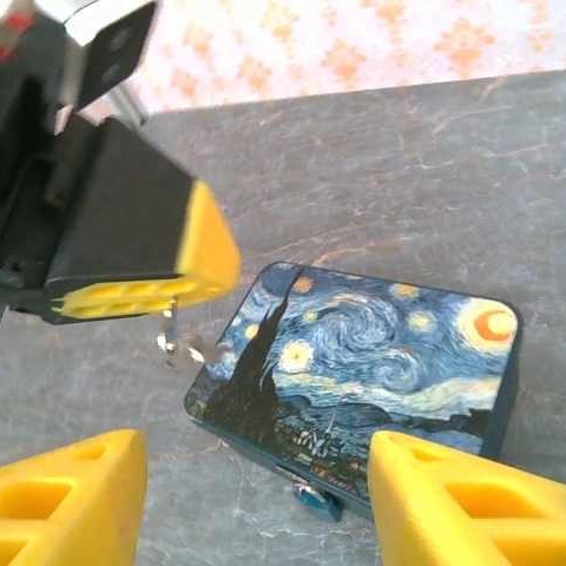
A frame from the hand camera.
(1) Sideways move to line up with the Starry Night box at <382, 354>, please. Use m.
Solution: right: 0.071 meters
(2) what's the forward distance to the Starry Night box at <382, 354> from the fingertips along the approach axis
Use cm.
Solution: roughly 14.7 centimeters
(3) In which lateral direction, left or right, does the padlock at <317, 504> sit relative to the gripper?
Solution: right
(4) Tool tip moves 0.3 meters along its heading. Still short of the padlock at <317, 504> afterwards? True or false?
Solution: false
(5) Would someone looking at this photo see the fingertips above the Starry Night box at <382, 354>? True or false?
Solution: false
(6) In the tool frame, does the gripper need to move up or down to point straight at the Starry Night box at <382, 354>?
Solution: down
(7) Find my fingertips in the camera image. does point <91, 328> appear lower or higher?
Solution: higher
